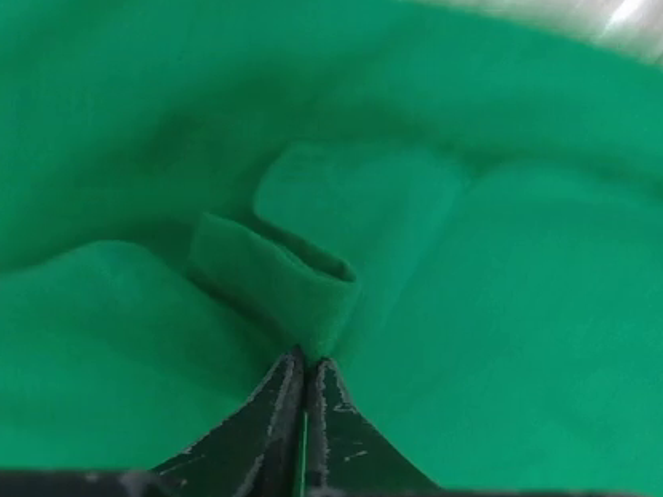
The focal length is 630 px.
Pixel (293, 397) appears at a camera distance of 11.3 centimeters.
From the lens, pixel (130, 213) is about 23.1 centimeters away.
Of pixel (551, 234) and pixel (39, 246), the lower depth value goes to pixel (39, 246).
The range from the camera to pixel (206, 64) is 22.9 centimeters.
